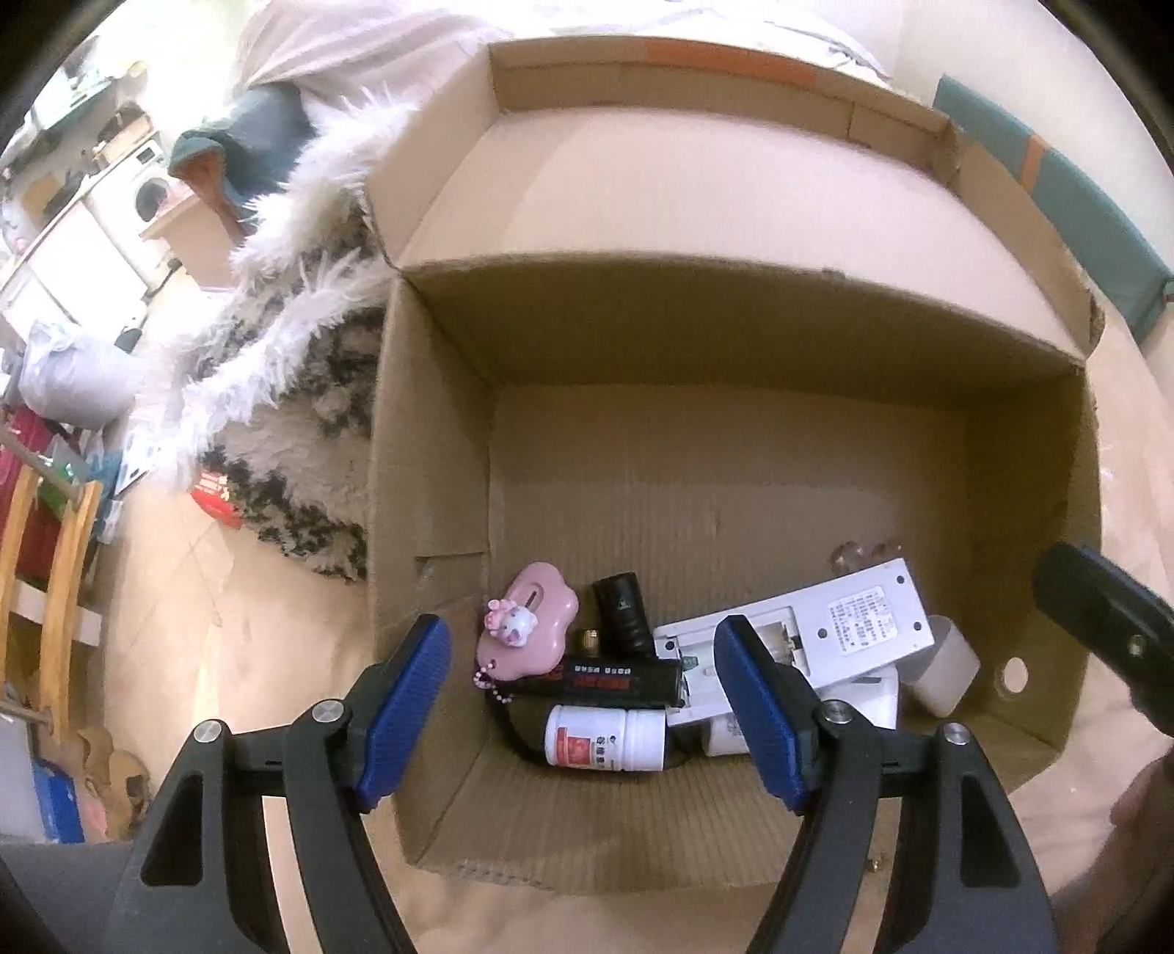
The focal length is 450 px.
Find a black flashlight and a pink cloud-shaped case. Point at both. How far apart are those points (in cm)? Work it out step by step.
Black flashlight: pixel (621, 610), depth ≈ 18.2 cm
Pink cloud-shaped case: pixel (540, 624), depth ≈ 17.7 cm
Offset across the image ≈ 3.3 cm
Depth offset = 18.2 - 17.7 = 0.5 cm
Distance = sqrt(offset across the image^2 + depth offset^2) = sqrt(3.3^2 + 0.5^2) = 3.3 cm
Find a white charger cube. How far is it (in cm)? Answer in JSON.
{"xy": [947, 668], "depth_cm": 16.1}
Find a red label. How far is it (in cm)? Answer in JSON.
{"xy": [617, 683], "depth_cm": 16.8}
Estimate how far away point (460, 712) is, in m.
0.16
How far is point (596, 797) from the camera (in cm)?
14.9
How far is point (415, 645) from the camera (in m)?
0.10
